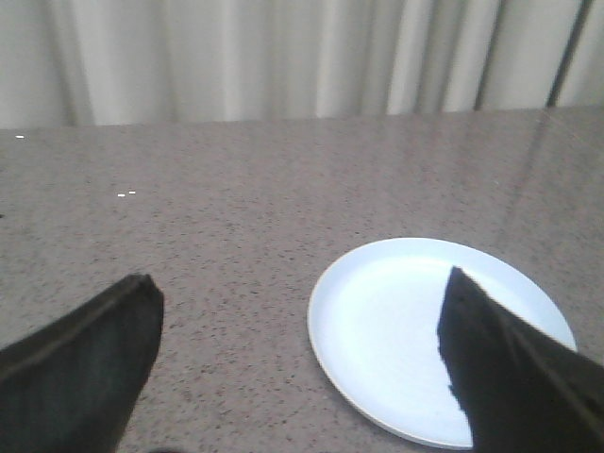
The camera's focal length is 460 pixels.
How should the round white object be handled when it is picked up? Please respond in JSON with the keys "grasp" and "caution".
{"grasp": "Grip the rim gently with one finger above and one below the edge.", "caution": "Keep it level and set it down softly, as it may be breakable."}
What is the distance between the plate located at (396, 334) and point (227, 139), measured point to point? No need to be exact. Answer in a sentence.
My estimate is 14 inches.
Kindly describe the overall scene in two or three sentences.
The view looks across a brown, speckled surface towards pale vertical panels in the background. A plain white plate with nothing on it lies towards the right. Two dark, blurred gripper fingers extend into the view from the lower part of the image.
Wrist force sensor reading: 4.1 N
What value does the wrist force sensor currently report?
4.1 N
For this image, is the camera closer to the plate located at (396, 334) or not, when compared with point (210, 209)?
Yes
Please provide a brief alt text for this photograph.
A round white plate rests on a brown speckled surface, with dark gripper fingers in the foreground.
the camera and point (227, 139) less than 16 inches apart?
No
